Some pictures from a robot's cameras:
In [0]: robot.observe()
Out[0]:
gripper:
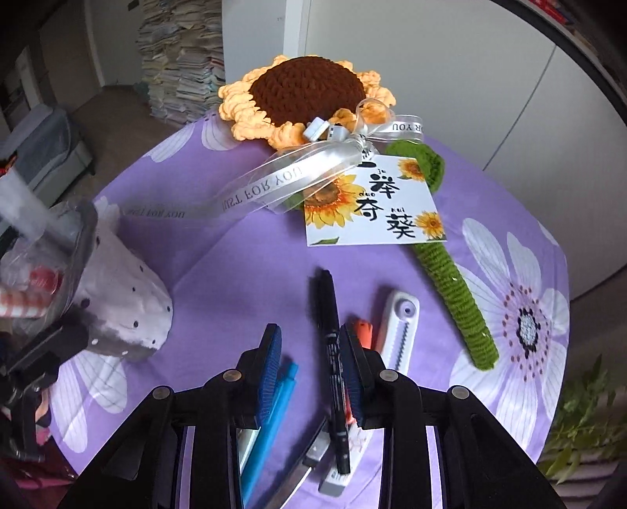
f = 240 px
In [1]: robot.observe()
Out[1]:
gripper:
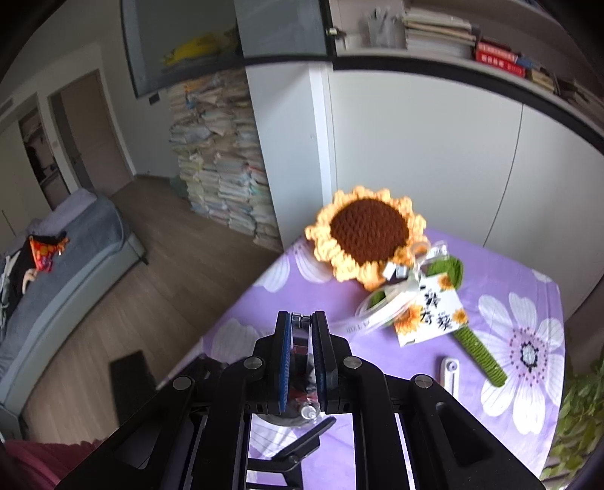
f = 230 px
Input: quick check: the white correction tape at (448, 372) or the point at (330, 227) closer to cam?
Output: the white correction tape at (448, 372)
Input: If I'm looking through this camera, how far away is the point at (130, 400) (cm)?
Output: 7.8 centimetres
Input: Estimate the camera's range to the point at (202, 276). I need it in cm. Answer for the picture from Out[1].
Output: 113.2 centimetres
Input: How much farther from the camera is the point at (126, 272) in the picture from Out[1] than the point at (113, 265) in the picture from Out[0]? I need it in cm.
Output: 114.7 centimetres
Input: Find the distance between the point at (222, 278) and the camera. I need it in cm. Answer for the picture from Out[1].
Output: 111.0 centimetres
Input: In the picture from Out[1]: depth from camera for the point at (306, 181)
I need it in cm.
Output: 72.9 centimetres
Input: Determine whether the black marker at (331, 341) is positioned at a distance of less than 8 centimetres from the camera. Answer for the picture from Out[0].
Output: no
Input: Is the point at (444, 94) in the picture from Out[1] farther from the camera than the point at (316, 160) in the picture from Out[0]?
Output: yes
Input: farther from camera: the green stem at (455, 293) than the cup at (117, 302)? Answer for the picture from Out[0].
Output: yes
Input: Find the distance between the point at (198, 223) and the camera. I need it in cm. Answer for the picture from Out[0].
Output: 18.4 centimetres
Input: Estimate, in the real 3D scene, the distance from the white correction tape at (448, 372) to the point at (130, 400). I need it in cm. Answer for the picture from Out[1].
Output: 31.4 centimetres
